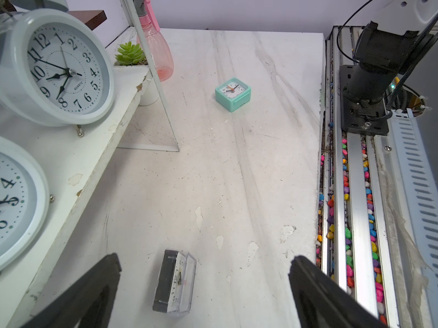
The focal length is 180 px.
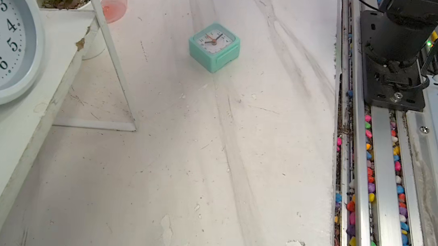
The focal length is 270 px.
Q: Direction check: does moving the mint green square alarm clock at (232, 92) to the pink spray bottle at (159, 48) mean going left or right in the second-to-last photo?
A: Left
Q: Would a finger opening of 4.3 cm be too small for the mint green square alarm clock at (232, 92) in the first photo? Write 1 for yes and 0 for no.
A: 1
